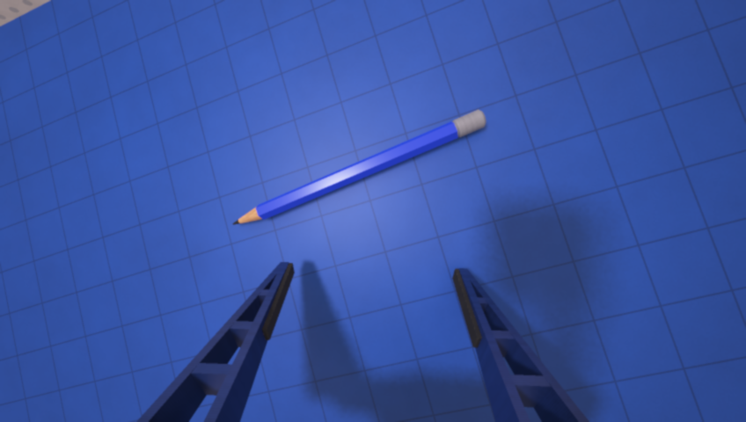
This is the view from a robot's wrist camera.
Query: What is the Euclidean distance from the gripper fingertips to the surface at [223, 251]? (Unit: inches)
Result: Distance is 3.4 inches.
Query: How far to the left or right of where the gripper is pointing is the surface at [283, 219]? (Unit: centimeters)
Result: 4.9 centimeters left, roughly.
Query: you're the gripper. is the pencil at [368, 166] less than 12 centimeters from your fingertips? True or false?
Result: True
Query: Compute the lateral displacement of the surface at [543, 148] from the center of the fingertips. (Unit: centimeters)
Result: About 7.8 centimeters right, I think.
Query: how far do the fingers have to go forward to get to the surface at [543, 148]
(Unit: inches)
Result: 1.2 inches forward.
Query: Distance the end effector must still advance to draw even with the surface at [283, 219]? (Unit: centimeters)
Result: It's 2.6 centimeters.
